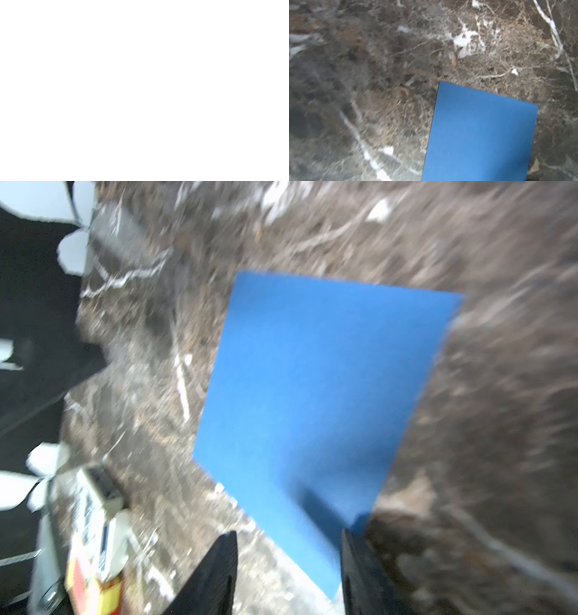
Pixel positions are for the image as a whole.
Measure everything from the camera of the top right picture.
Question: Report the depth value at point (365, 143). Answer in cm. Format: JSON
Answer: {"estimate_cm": 13.8}

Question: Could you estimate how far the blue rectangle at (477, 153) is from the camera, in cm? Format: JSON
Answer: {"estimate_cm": 16.7}

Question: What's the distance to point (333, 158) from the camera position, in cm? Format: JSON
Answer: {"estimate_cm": 13.1}

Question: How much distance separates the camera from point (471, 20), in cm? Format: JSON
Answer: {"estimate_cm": 16.2}

